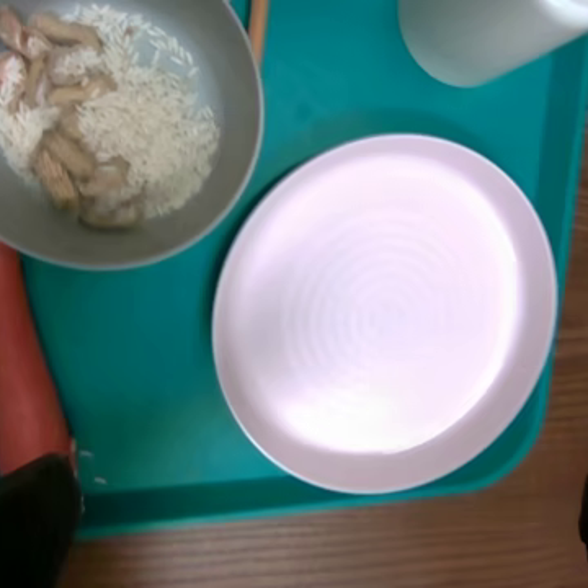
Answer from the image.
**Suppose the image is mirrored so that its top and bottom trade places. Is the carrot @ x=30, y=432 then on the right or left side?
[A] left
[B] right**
[A] left

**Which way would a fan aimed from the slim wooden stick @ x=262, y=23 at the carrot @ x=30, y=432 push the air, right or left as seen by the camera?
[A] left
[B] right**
[A] left

